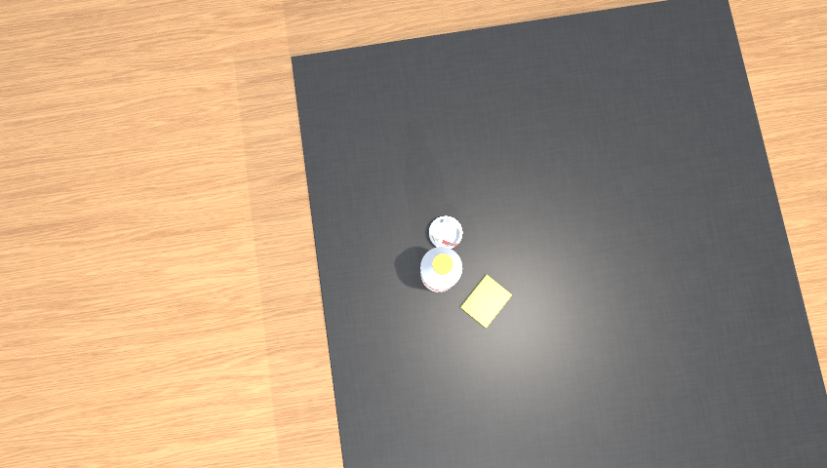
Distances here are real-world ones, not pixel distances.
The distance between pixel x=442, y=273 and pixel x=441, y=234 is 21 centimeters.
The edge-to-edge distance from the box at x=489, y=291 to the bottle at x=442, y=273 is 3 centimeters.
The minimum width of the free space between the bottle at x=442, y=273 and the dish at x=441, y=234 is 1 centimeter.
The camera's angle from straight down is 8°.
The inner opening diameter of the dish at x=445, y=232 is 5 centimeters.
